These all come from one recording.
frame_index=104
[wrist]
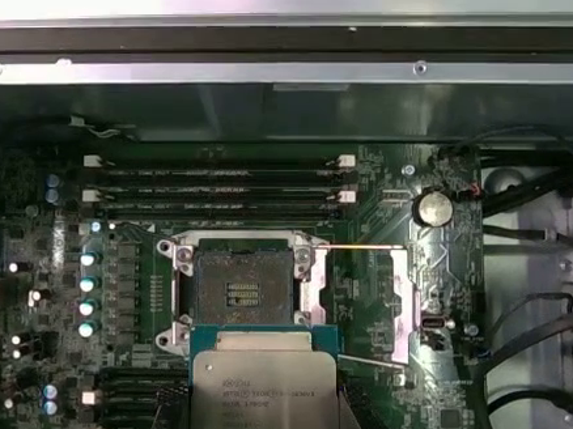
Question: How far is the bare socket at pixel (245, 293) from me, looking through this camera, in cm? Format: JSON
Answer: {"value_cm": 30.6}

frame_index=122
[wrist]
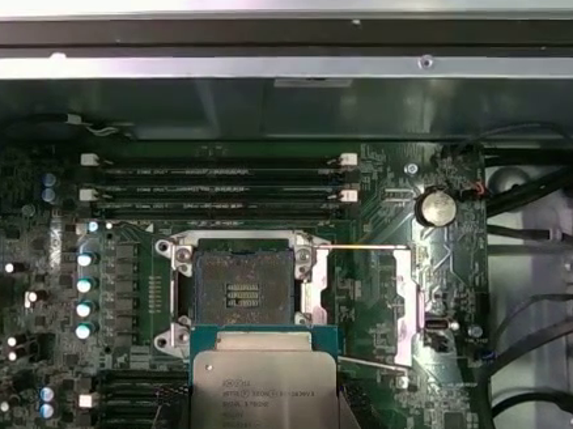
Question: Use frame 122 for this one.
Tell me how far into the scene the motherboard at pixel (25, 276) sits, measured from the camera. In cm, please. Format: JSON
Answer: {"value_cm": 29.3}

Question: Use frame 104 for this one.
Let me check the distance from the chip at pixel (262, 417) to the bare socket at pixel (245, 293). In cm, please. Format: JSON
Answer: {"value_cm": 15.5}

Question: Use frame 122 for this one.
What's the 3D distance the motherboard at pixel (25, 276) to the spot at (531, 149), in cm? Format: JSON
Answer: {"value_cm": 31.8}

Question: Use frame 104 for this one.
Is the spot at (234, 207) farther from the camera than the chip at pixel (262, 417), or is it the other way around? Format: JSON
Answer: {"value": "spot at (234, 207)"}

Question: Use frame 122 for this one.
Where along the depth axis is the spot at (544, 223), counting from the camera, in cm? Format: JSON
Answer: {"value_cm": 33.8}

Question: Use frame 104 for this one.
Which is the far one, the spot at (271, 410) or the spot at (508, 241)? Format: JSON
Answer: {"value": "spot at (508, 241)"}

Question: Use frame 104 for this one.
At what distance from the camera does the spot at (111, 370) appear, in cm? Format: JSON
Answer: {"value_cm": 29.6}

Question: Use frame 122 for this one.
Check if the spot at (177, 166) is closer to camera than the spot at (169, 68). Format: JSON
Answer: {"value": false}

